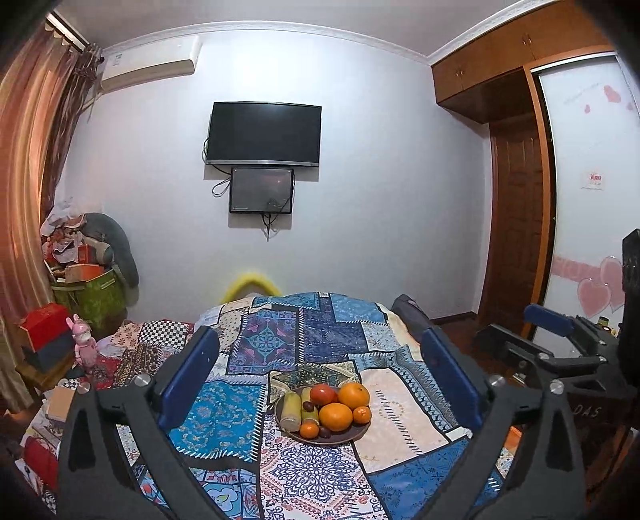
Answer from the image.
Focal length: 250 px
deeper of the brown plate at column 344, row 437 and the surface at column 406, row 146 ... surface at column 406, row 146
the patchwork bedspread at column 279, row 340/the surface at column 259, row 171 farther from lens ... surface at column 259, row 171
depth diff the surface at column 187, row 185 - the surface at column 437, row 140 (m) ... -0.36
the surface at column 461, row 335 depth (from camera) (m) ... 1.88
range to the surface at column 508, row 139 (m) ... 1.60
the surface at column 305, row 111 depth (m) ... 1.41
